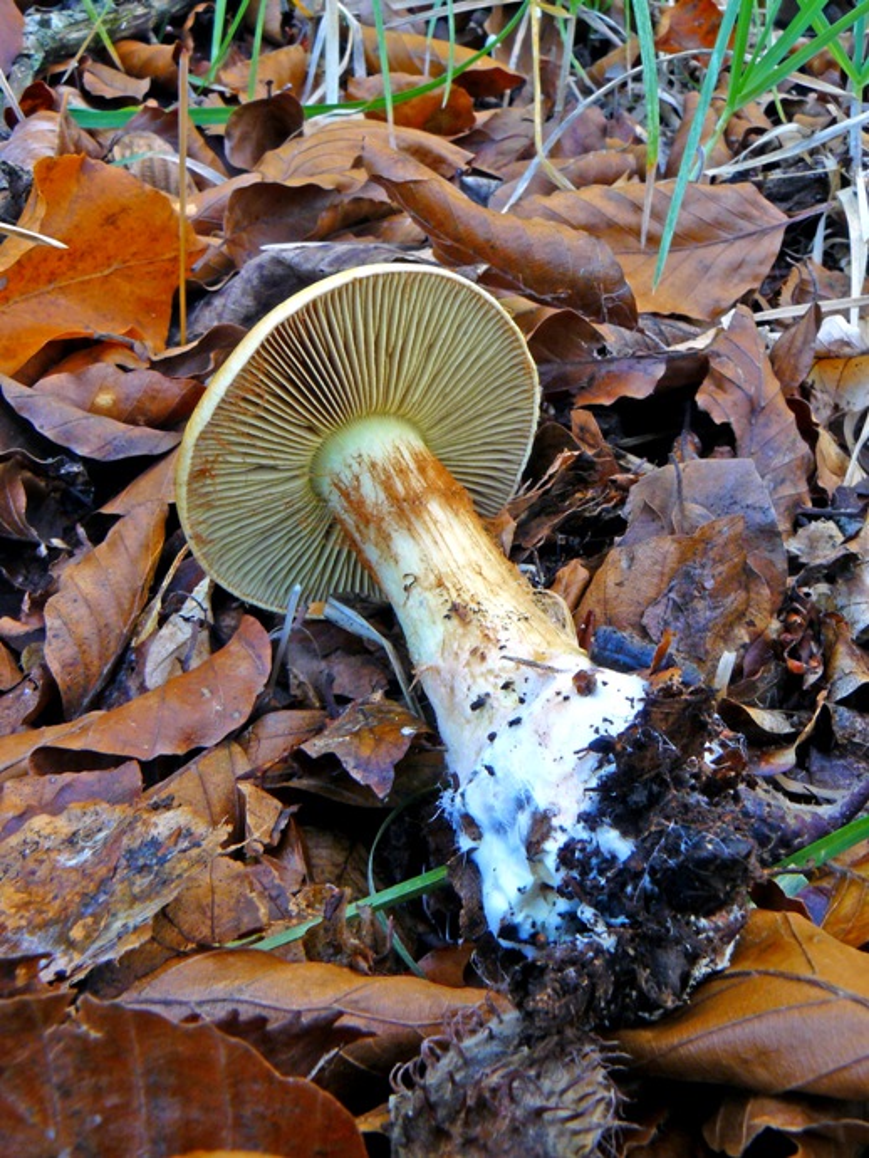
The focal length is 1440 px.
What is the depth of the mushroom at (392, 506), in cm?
23.7
